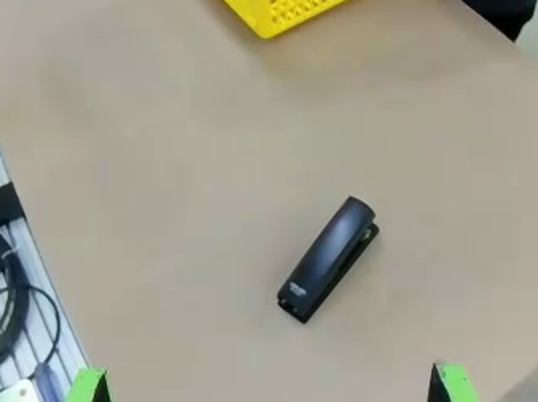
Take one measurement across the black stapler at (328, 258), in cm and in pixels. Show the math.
Real size ≈ 11.8 cm
Edges: (287, 312), (369, 207)
Apparent size = sqrt((369 - 287)^2 + (312 - 207)^2) = 133 px
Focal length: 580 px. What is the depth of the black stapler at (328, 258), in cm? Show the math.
Distance = focal length * real size / apparent size = 580 * 11.8 / 133 = 51.5 cm
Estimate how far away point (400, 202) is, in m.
0.56
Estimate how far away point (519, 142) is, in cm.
58.0
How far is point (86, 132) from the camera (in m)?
0.66
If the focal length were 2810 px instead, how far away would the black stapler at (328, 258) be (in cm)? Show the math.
Distance = focal length * real size / apparent size = 2810 * 11.8 / 133 = 249.3 cm
